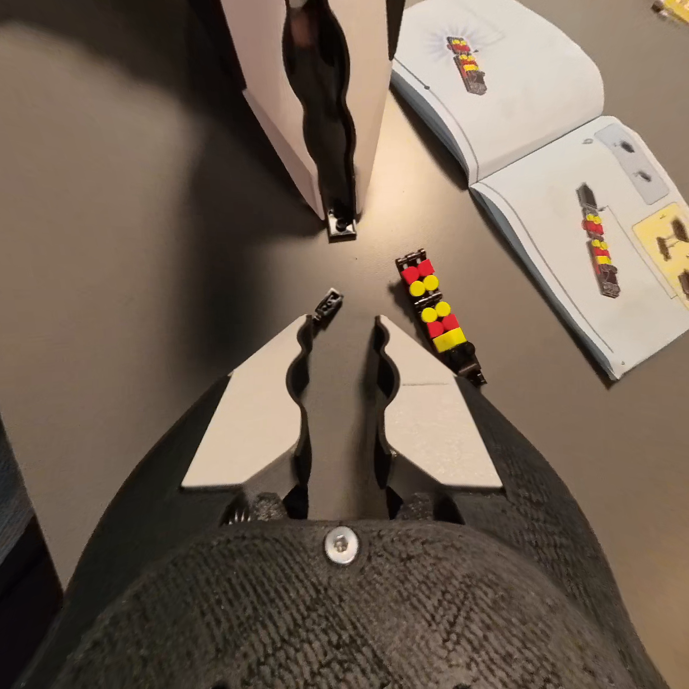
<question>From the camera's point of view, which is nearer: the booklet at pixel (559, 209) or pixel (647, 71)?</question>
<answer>The booklet at pixel (559, 209)</answer>
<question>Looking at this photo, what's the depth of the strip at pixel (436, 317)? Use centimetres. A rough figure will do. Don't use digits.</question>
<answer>Fifteen centimetres</answer>
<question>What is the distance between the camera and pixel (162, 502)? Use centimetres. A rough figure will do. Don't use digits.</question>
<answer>Six centimetres</answer>
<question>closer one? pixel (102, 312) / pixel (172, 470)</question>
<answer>Pixel (172, 470)</answer>
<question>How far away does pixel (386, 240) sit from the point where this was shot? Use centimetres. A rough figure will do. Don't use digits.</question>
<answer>Seventeen centimetres</answer>
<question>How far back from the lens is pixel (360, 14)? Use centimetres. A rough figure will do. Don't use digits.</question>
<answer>Twelve centimetres</answer>
